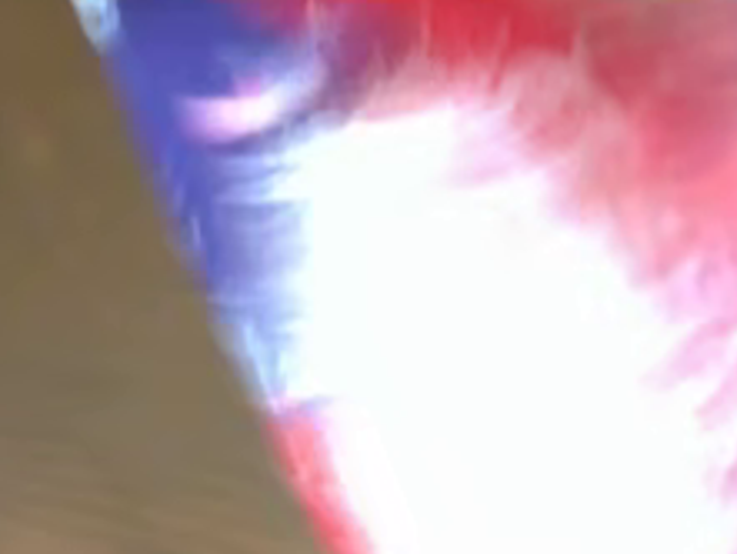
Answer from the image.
As for the spot at pixel (65,205) and the spot at pixel (108,452), the farther away is the spot at pixel (108,452).
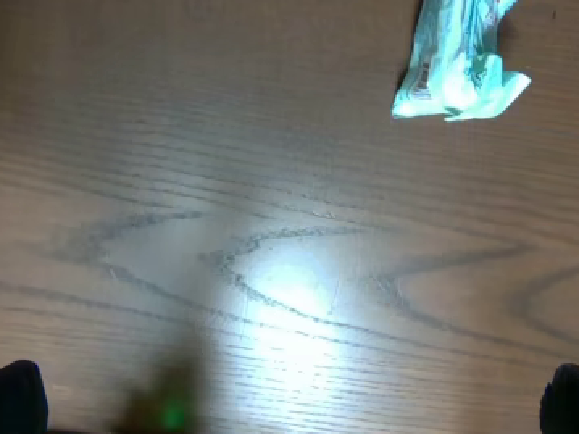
As for the spot at pixel (468,244) and the spot at pixel (536,29), the farther away is the spot at pixel (468,244).
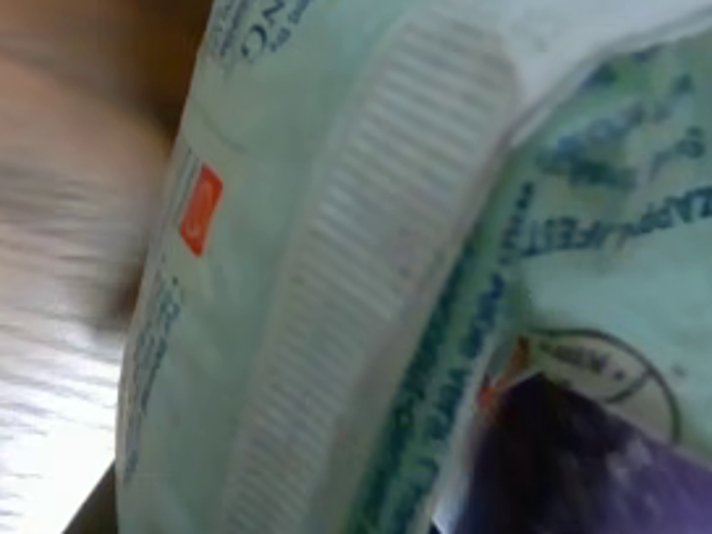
As for the spot at pixel (79,187) and the spot at pixel (297,320), the farther away is the spot at pixel (79,187).
